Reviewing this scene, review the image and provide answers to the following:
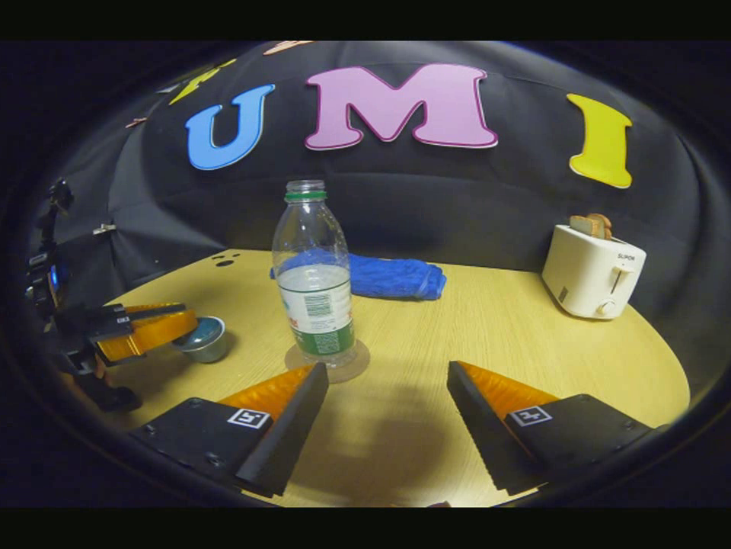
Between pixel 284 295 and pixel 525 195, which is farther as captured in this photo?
pixel 525 195

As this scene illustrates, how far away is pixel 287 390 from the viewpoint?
104 millimetres

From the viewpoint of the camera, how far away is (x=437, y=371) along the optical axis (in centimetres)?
22.4

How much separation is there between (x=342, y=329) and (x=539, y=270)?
1.909ft

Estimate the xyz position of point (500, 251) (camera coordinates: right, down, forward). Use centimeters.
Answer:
(33.6, -7.4, 50.5)

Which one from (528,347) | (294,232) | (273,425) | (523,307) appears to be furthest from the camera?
(523,307)

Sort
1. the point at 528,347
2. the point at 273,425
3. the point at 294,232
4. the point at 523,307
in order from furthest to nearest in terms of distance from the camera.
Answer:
the point at 523,307
the point at 528,347
the point at 294,232
the point at 273,425

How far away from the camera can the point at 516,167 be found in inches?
14.31

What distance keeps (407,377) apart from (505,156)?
50.9cm

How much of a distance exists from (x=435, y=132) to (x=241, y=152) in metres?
0.510

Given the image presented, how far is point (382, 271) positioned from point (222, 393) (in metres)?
0.350

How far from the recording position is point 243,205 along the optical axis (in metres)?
0.598

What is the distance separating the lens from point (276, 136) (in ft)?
1.446

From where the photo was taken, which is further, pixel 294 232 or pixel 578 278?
pixel 578 278

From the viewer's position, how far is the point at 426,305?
0.368 meters

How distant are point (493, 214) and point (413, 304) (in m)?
0.318

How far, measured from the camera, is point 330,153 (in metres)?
0.461

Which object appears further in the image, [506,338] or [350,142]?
[350,142]

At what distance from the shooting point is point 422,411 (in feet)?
0.560

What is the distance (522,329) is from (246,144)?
80.3cm

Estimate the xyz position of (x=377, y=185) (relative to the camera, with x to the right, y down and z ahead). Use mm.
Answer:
(22, -229, 485)

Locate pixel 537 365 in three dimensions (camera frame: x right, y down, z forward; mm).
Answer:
(218, 128, 207)

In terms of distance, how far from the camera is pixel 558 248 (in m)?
0.384
